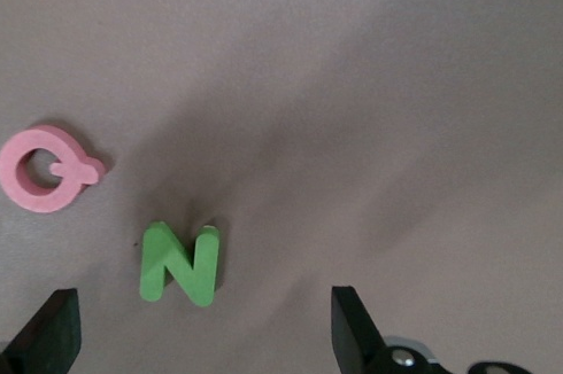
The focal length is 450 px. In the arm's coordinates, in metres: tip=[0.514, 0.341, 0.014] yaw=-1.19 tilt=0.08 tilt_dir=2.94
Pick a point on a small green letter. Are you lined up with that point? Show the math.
Small green letter: at (164, 252)
Where the gripper would land: (208, 280)
Gap right in the image ≈ -0.017 m
Gap up in the image ≈ 0.012 m
Image right, in the arm's axes = (cos(yaw), sin(yaw)) = (cos(-1.19), sin(-1.19)) = (0.372, -0.928)
Image up, in the arm's axes = (-sin(yaw), cos(yaw)) = (0.928, 0.372)
Move = gap right × image right + gap up × image up = -0.017 × (0.372, -0.928) + 0.012 × (0.928, 0.372) = (0.005, 0.020) m
New position = tip + move = (0.514, 0.341) + (0.005, 0.020) = (0.519, 0.361) m
Length of the move = √(0.005² + 0.020²) = 0.021 m
Lined up (within 0.02 m)? 0.021 ≥ 0.02, so no
